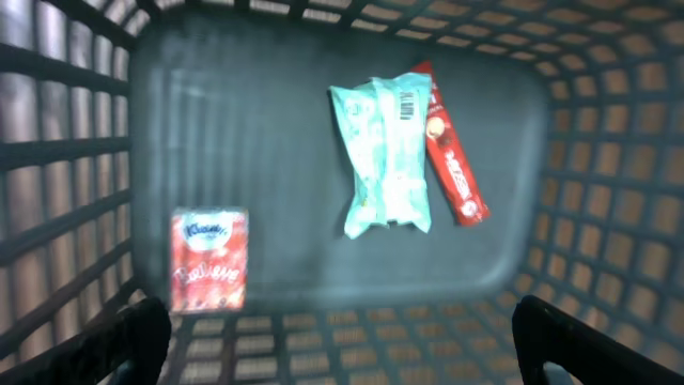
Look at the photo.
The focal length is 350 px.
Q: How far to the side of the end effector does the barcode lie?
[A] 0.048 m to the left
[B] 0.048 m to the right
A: B
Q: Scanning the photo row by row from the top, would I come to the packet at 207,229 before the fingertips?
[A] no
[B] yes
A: B
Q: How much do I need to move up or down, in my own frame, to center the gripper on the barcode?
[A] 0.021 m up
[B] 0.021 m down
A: A
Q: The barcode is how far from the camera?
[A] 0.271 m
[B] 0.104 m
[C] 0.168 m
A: A
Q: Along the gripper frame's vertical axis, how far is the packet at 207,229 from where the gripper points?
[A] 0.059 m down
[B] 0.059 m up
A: A
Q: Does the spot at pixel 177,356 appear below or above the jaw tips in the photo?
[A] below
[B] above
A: A
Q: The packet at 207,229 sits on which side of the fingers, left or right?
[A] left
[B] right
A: A
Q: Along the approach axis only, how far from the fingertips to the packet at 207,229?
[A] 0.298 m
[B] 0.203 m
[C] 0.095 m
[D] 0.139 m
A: D
